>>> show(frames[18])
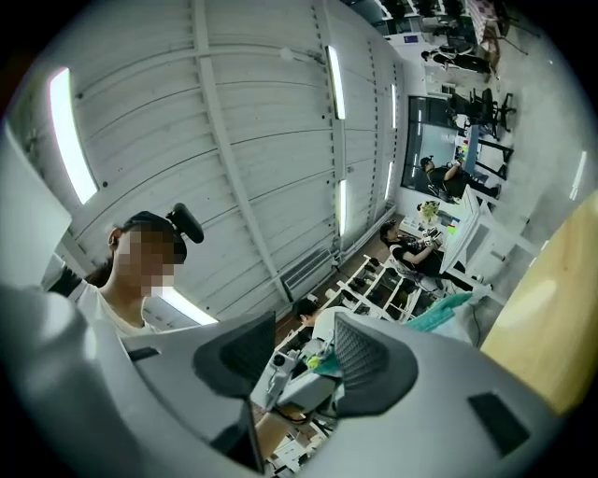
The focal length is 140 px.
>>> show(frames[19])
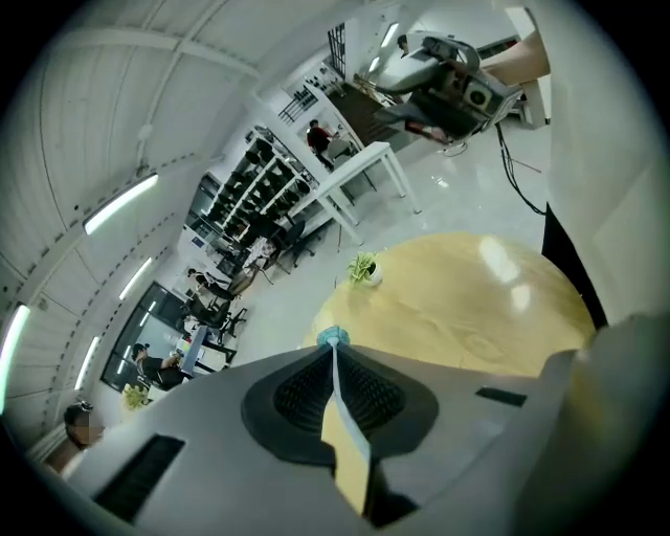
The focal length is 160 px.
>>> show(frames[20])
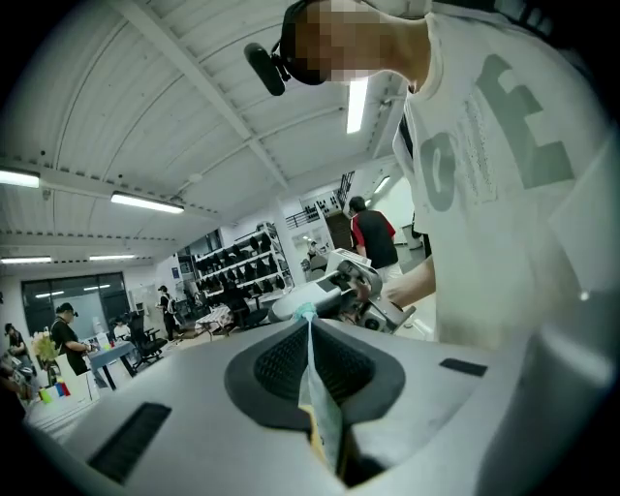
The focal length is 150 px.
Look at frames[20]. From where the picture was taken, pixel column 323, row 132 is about 2.04 m away.
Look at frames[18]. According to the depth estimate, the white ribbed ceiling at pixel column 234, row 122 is 1.24 m from the camera.
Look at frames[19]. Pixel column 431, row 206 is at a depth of 1.48 m.
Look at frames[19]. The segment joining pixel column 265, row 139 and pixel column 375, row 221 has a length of 2.03 m.
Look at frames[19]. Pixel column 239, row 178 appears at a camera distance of 2.22 m.
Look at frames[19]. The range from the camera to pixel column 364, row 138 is 3.74 m.
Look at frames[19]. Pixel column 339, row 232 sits 2.46 m from the camera.
